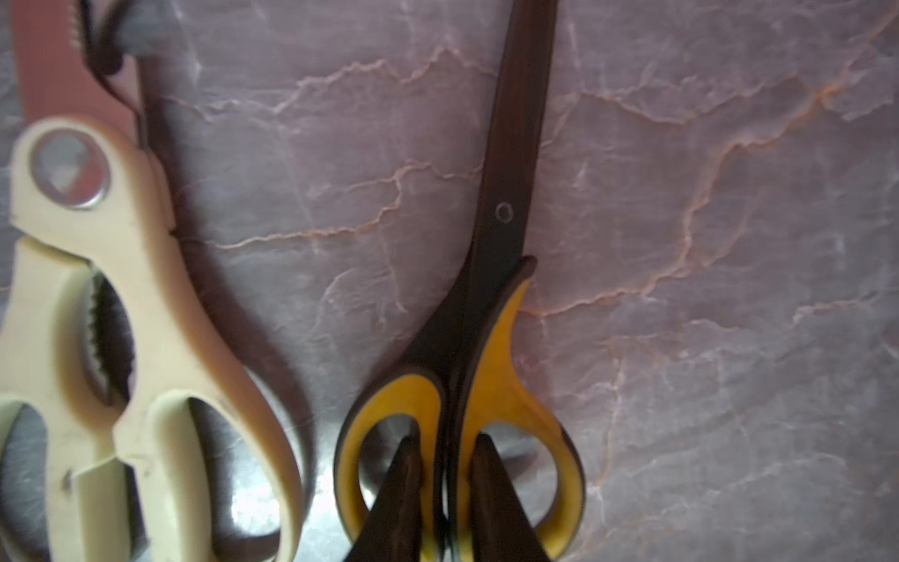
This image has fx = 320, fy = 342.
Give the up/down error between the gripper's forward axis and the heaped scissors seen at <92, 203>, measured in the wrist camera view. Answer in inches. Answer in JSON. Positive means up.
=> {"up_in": 2.7}
